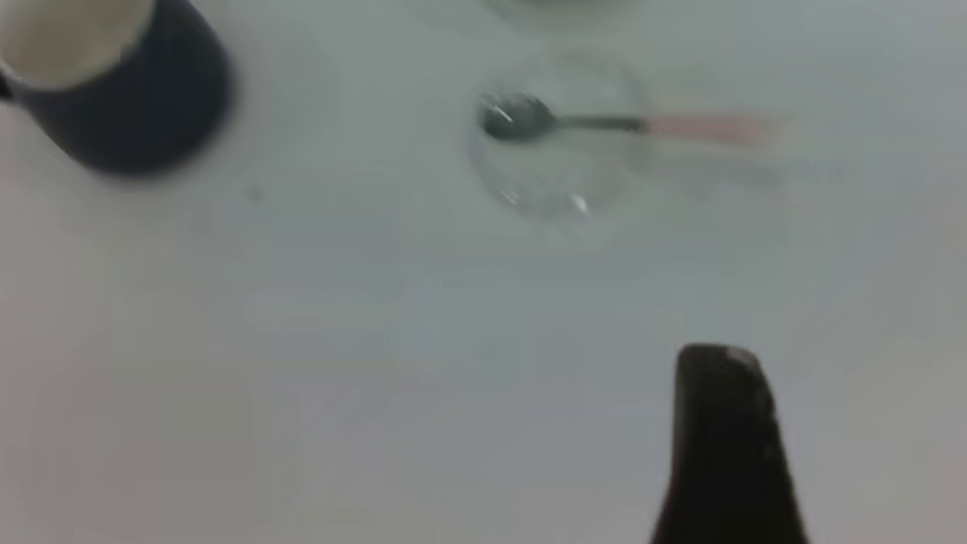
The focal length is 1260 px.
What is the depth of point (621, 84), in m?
0.596
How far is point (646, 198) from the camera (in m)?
0.563
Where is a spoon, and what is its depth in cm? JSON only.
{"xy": [507, 117], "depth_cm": 59.9}
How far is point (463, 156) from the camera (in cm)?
59.3
